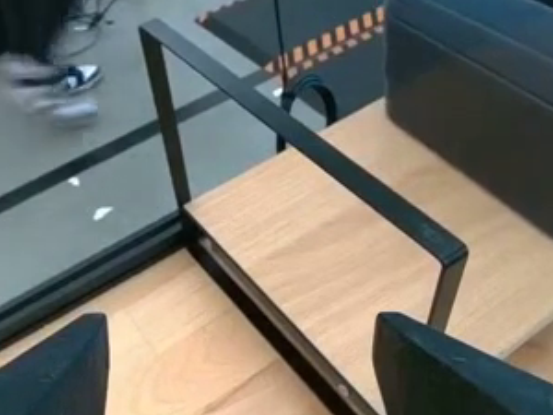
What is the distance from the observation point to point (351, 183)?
0.225 meters

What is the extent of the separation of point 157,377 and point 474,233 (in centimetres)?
22.0

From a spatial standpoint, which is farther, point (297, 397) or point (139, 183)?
point (139, 183)

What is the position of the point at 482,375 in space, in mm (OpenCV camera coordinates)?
(27, 22, 82)

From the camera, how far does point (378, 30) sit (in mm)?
2339

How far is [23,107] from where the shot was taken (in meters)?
2.148

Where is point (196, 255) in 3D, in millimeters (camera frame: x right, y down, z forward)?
(-61, 36, 439)

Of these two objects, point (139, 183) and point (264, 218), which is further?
point (139, 183)

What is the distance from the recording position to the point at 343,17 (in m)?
2.424

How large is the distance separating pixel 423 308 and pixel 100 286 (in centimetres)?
22.5

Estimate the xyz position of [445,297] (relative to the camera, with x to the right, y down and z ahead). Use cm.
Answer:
(5.7, 3.2, 21.6)

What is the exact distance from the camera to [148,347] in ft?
1.278

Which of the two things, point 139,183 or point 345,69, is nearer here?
point 139,183

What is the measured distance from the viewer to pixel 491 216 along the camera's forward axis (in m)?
0.402

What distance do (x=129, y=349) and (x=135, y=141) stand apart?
5.477ft

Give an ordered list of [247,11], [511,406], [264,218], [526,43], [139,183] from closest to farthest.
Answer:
1. [511,406]
2. [526,43]
3. [264,218]
4. [139,183]
5. [247,11]

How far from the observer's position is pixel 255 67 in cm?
223.9

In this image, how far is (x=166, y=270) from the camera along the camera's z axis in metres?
0.435

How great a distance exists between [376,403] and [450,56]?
209 millimetres

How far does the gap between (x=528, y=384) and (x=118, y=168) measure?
6.209 ft

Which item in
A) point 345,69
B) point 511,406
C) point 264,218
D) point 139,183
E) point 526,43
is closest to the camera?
point 511,406

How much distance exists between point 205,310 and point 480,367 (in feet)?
1.108

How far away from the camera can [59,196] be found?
1.804 metres
